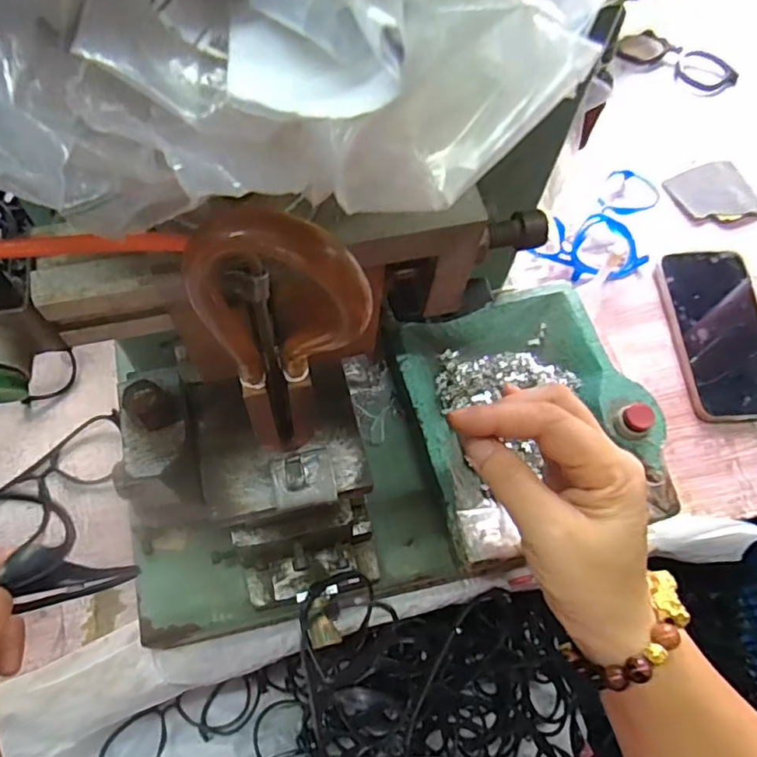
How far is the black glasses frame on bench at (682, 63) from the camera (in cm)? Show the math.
Opposite edges: (620, 38), (735, 85)
Physical span ~ 13.7 cm
Apparent span = sqrt((735 - 620)**2 + (85 - 38)**2) = 124 px
Focal length ~ 580 px
Distance from the camera = focal length * physical span / apparent span = 580 * 13.7 / 124 = 64.1 cm
